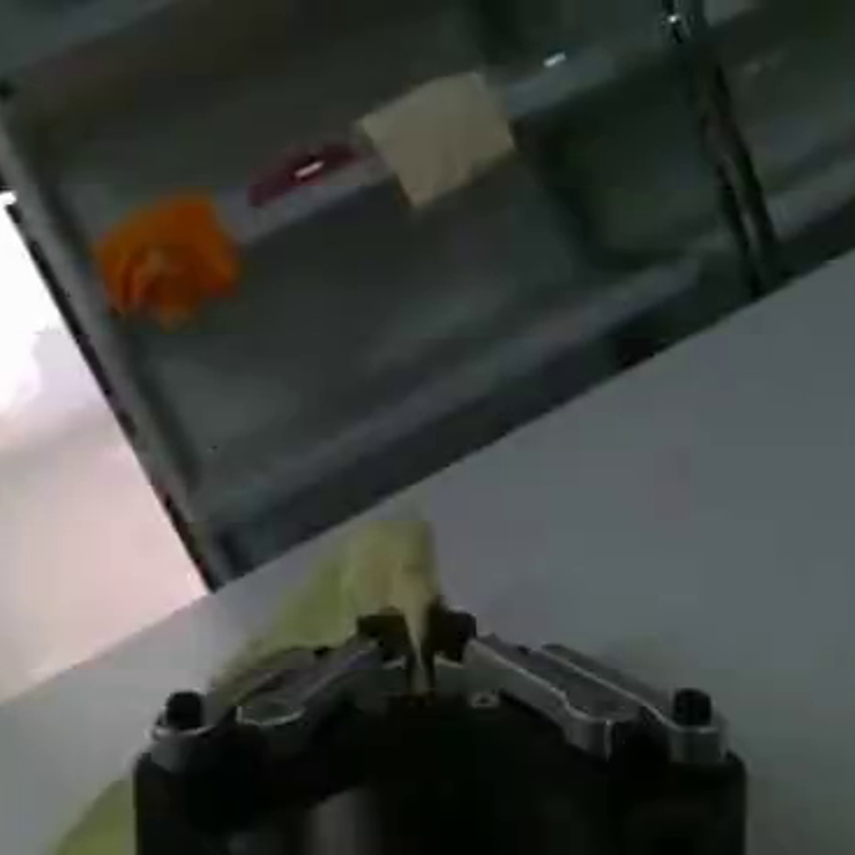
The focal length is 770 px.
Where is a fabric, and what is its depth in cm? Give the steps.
Location: (440, 135)
Edge pixels: (388, 166), (498, 105)
Apparent size = sqrt((498 - 388)**2 + (166 - 105)**2) = 126 px
Physical size ~ 19.8 cm
Distance = focal length * physical size / apparent size = 770 * 19.8 / 126 = 121.0 cm
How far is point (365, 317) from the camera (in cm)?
154.5
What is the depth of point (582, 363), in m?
1.62
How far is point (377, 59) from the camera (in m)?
1.51
